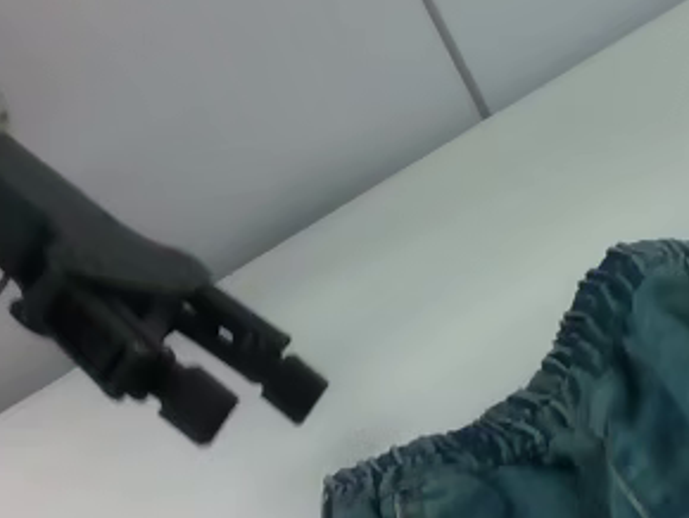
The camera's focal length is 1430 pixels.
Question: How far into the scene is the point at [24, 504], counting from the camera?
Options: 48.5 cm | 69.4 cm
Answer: 69.4 cm

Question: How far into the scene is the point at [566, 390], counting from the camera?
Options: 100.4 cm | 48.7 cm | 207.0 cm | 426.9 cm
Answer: 48.7 cm

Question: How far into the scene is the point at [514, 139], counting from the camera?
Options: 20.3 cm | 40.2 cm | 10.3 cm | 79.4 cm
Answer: 79.4 cm

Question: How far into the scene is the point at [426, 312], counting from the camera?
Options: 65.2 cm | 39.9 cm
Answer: 65.2 cm

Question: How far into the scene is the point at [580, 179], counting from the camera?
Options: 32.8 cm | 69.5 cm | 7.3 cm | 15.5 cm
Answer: 69.5 cm

